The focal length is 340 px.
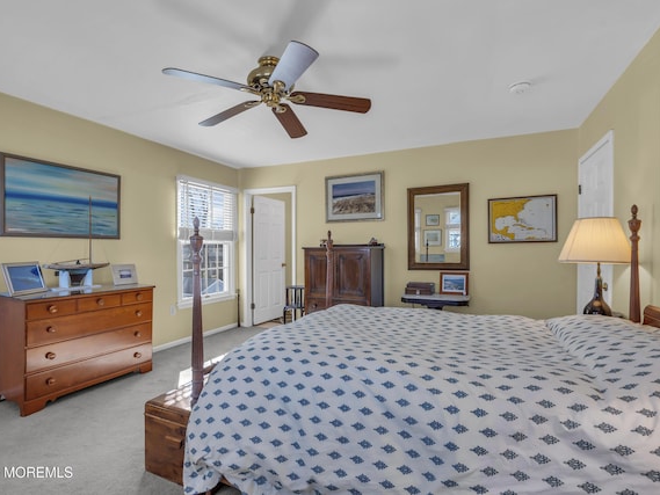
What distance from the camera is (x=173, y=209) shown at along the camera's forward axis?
14.1 feet

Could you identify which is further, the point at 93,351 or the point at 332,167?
the point at 332,167

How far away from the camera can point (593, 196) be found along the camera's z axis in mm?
3146

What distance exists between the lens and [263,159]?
4847 millimetres

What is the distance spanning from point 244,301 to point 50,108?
10.8 ft

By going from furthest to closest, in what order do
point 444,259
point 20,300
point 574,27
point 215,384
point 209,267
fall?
1. point 209,267
2. point 444,259
3. point 20,300
4. point 574,27
5. point 215,384

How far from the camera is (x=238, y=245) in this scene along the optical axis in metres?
5.34

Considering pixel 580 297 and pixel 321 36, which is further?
pixel 580 297

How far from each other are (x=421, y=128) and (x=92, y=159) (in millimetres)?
3418

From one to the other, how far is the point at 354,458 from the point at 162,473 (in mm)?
1206

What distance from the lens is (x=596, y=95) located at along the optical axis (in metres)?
2.84

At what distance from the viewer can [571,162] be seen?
3.64m

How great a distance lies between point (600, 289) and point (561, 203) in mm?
1708

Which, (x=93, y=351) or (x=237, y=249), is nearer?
(x=93, y=351)

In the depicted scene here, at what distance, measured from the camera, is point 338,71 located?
242cm

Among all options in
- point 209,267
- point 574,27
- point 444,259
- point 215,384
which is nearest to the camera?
point 215,384

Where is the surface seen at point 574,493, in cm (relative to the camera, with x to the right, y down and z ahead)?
(75, 76, 105)

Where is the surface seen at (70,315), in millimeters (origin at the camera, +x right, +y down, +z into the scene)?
(-2136, 562, 2776)

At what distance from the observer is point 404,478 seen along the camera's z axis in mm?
1242

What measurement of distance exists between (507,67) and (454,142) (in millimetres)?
1708

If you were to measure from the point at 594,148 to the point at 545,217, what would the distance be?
891 mm

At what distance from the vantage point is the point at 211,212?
4882 mm

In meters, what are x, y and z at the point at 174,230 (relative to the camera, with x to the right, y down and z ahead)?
(-1.99, -0.22, 4.33)
